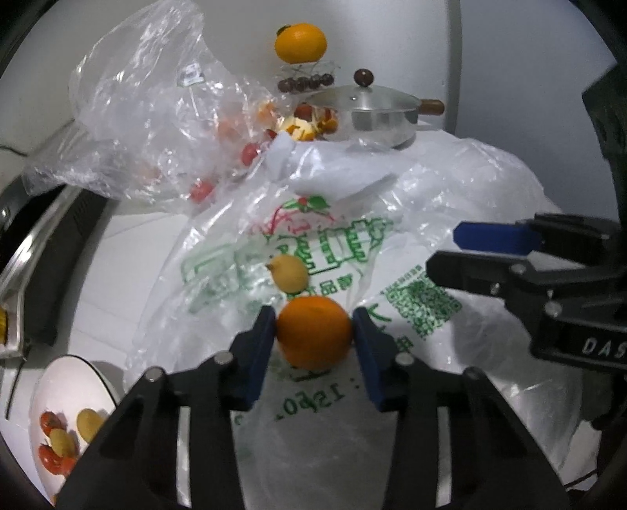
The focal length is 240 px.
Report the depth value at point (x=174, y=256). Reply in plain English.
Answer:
The z-distance from the camera to point (x=174, y=256) is 13.2 cm.
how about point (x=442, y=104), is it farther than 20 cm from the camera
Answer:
Yes.
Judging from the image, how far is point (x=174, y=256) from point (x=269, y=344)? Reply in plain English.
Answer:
The Euclidean distance from point (x=174, y=256) to point (x=269, y=344) measures 8.2 cm.
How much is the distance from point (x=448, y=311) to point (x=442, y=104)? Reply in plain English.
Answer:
Straight-line distance, point (x=448, y=311) to point (x=442, y=104): 35.3 cm.
